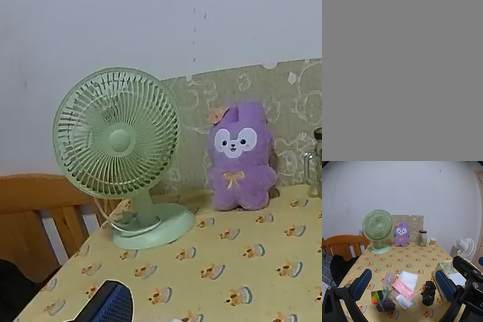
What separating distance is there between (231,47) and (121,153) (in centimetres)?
35.1

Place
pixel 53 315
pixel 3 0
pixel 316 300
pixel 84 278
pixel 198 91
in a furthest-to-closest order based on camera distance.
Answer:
pixel 3 0, pixel 198 91, pixel 84 278, pixel 53 315, pixel 316 300

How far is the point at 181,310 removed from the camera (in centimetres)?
43.4

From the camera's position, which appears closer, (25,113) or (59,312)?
(59,312)

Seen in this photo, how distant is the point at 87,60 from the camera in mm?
845

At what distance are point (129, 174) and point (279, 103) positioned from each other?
36.4 centimetres

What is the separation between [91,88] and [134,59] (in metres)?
0.290

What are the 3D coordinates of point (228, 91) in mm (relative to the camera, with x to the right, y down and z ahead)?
(142, -152, 750)

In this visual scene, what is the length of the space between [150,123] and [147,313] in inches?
11.44

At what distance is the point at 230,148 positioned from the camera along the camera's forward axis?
68.9cm

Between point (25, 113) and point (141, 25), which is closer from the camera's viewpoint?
point (141, 25)

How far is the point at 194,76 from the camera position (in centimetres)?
76.7

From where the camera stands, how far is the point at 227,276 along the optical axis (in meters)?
0.480

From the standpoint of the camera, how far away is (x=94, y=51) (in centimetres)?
83.2

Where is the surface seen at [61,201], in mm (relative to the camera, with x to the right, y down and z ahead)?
(-286, 107, 957)

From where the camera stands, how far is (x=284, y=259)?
480mm

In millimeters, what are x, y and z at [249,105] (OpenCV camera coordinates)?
(182, -116, 712)

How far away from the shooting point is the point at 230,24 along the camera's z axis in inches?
27.85

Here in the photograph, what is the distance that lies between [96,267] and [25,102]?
557mm

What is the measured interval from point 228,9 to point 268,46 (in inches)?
4.80

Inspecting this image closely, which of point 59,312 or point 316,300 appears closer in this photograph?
point 316,300

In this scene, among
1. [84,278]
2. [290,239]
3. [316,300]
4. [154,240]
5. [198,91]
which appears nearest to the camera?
[316,300]

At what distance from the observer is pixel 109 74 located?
541 mm
